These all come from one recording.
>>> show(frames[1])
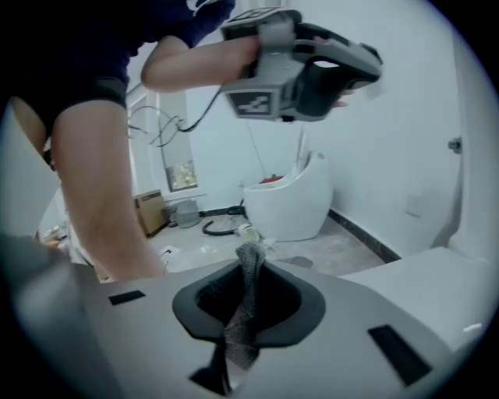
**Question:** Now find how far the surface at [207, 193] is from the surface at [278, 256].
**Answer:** 4.8 feet

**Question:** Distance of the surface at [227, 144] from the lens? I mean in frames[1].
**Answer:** 5.1 feet

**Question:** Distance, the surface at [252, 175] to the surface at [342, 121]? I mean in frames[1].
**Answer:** 3.9 feet

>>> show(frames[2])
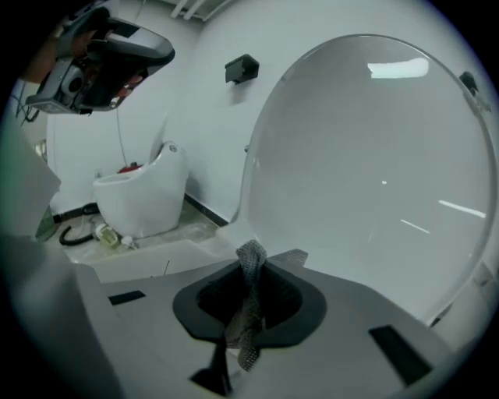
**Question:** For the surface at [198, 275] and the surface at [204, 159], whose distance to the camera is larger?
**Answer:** the surface at [204, 159]

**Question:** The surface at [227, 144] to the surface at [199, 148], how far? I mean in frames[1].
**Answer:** 1.5 feet

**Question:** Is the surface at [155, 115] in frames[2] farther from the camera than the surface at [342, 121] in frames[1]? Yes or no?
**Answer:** yes

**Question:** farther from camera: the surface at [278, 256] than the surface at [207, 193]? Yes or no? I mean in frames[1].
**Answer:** no

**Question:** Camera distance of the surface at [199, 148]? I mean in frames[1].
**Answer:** 5.3 feet

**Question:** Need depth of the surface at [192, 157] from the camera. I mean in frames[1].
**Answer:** 5.5 feet

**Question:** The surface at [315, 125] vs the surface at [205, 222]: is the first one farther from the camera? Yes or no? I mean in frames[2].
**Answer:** no

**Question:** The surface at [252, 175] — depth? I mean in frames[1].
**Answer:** 5.3 feet

